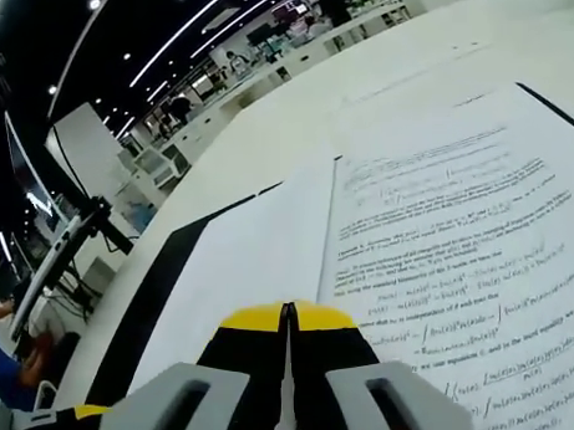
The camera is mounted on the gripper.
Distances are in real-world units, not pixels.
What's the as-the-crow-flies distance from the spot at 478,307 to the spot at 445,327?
My estimate is 16 millimeters.
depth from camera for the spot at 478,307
Close to 78 millimeters.
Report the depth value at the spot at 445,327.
Roughly 83 millimeters from the viewpoint.
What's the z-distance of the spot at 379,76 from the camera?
366 millimeters from the camera.
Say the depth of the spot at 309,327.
Somewhere near 89 millimeters.
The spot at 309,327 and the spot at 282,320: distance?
approx 12 millimeters
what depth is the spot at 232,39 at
It's 5108 millimeters away.
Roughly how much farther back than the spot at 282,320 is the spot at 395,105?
Approximately 165 millimeters.
